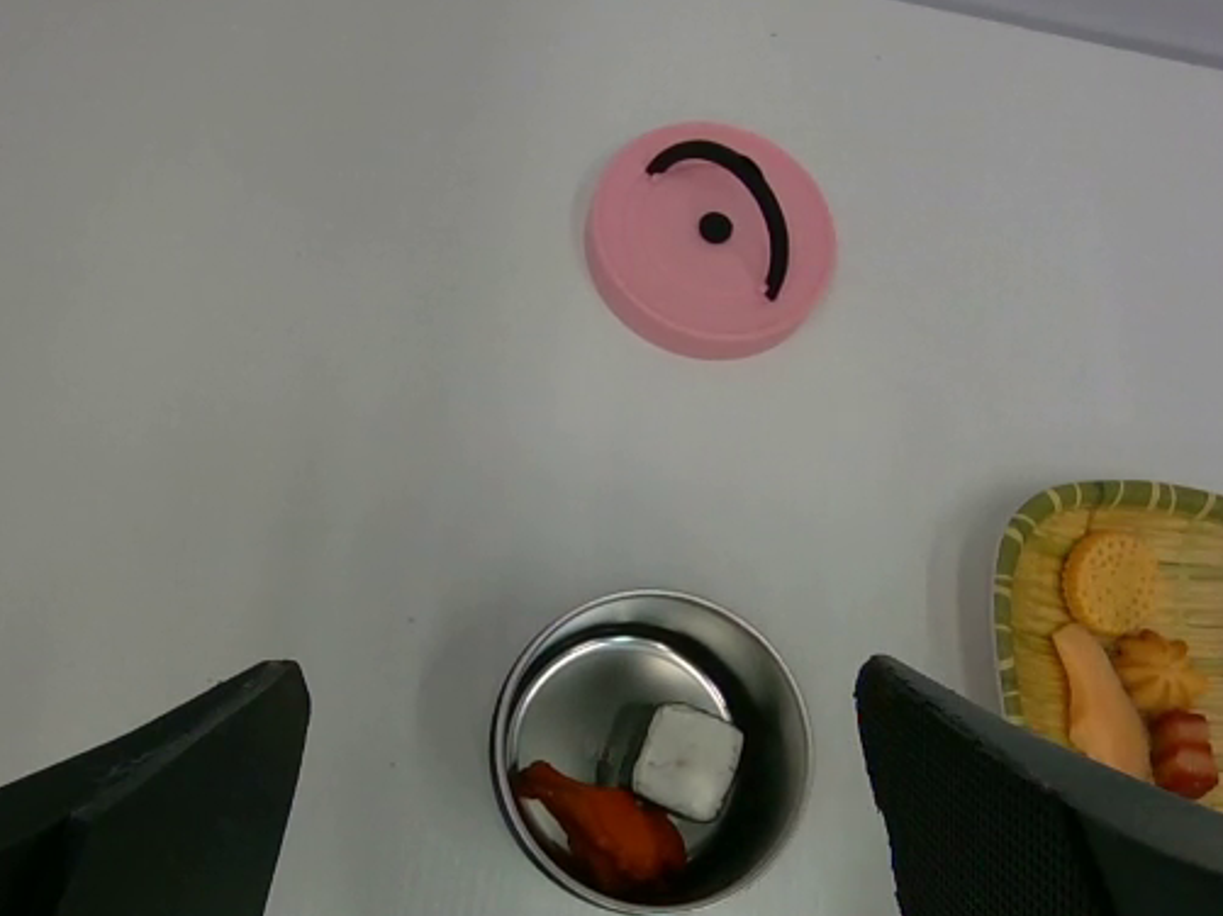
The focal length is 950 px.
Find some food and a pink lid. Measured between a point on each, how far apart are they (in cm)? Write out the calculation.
Food: pixel (1109, 568), depth ≈ 43.2 cm
Pink lid: pixel (710, 227), depth ≈ 45.9 cm
Gap across the image ≈ 24.3 cm
Depth gap = 45.9 - 43.2 = 2.7 cm
Total distance = √(gap across the image² + depth gap²) = √(24.3² + 2.7²) = 24.4 cm
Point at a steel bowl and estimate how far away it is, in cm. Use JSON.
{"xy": [629, 654], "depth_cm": 40.6}
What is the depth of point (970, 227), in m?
0.504
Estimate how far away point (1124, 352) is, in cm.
49.6
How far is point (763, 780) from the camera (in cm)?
38.0
